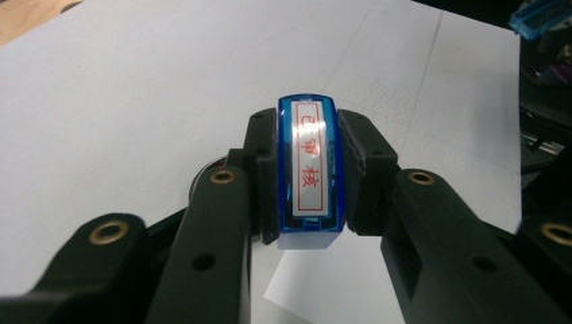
Less than 21 inches between the lens and the spot at pixel (24, 99)? Yes.
Less than 20 inches between the lens and the spot at pixel (404, 138)? Yes.
Less than 5 inches between the lens and the spot at pixel (53, 201)? No.
